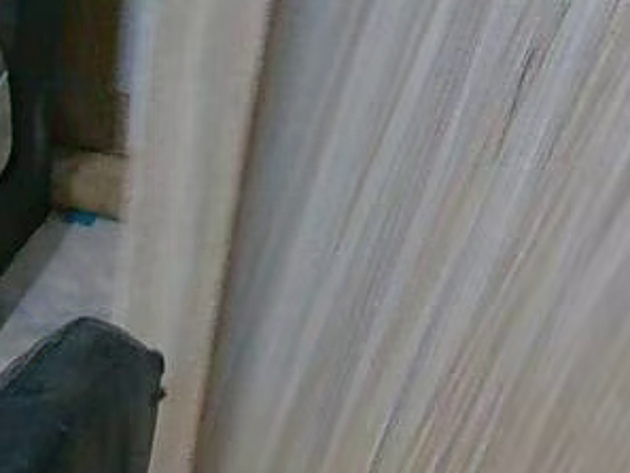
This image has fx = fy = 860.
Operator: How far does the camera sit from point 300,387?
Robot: Roughly 0.137 meters.
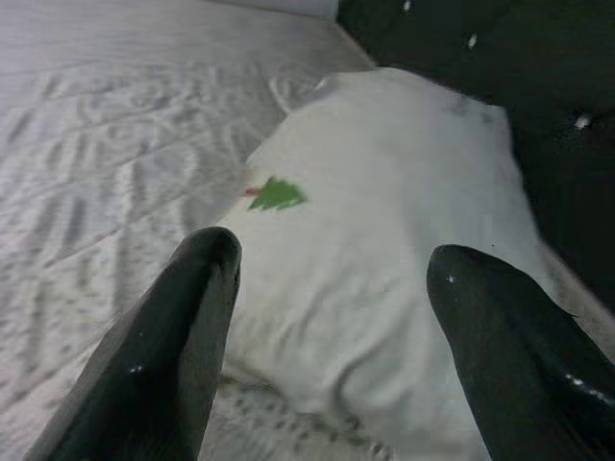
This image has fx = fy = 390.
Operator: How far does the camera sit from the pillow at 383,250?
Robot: Roughly 0.272 meters.
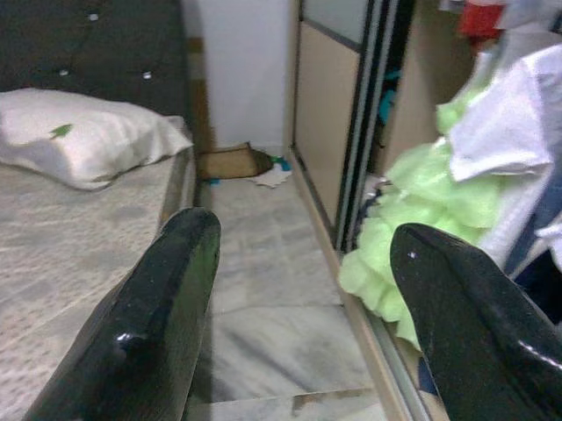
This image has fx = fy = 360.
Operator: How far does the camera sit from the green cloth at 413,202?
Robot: Roughly 0.671 meters.
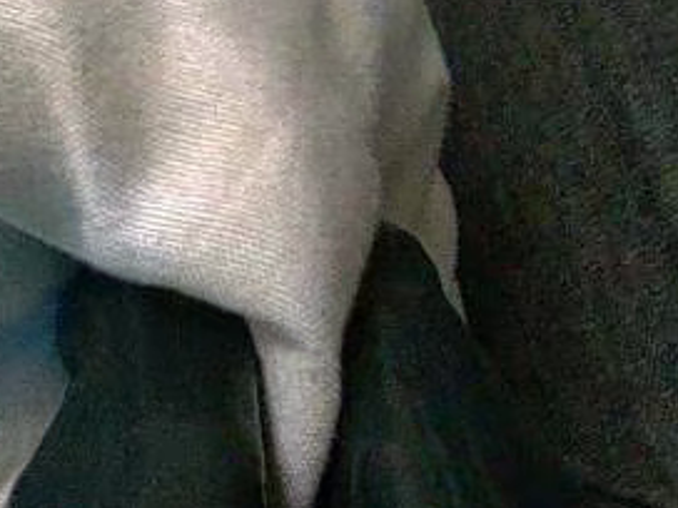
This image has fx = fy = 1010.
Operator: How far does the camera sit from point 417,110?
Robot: Roughly 0.093 meters.
